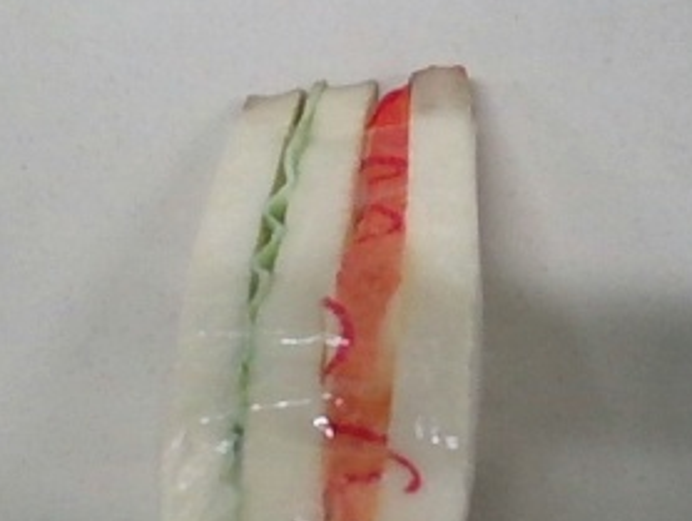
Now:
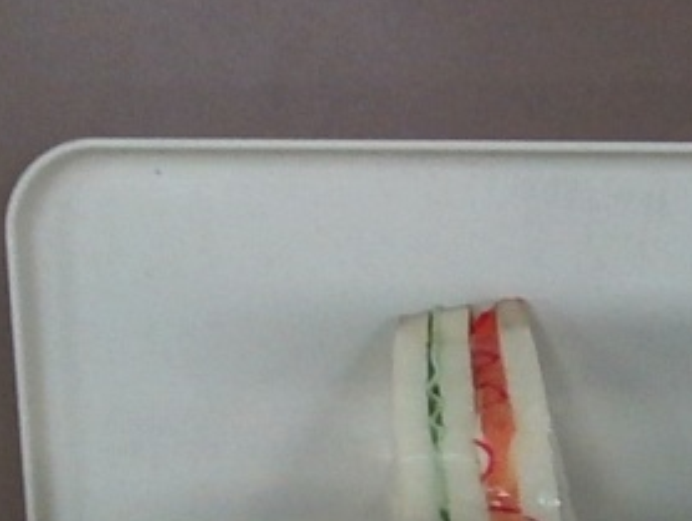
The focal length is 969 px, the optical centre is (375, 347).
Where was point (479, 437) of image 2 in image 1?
[333, 295]
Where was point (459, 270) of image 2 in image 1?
[354, 17]
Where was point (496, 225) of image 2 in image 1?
out of view
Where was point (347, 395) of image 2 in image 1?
[156, 236]
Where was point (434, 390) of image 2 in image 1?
[275, 212]
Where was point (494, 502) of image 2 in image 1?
[337, 414]
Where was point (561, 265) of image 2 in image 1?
[539, 14]
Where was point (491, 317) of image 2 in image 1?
[404, 98]
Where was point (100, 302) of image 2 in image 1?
out of view
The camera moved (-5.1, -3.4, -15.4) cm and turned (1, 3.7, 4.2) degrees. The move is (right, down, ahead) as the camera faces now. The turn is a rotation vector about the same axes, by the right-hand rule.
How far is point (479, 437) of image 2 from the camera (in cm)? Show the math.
In image 1: (333, 295)
Lens distortion: small
Without the rotation = (333, 295) rotated by (-1, -3.7, -4.2) degrees = (267, 317)
Disparity in x = 267 - 479 = -212 px
Pixels from centre = 267 - 375 = -108 px
Depth = (focal length * move right - pixels from centre * move ahead) / disparity = (969 * (-5.1) - (-108) * (-15.4)) / (-212) = (-4941.9 - 1663.2) / (-212) = -6605.1 / (-212) = 31.2 cm
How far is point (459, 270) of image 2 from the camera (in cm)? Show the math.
In image 1: (354, 17)
Lens distortion: small
Without the rotation = (354, 17) rotated by (-1, -3.7, -4.2) degrees = (268, 39)
Disparity in y = 39 - 270 = -231 px
Pixels from centre = 39 - 347 = -308 px
Depth = (focal length * move down - pixels from centre * move ahead) / disparity = (969 * (-3.4) - (-308) * (-15.4)) / (-231) = (-3294.6 - 4743.2) / (-231) = -8037.8 / (-231) = 34.8 cm
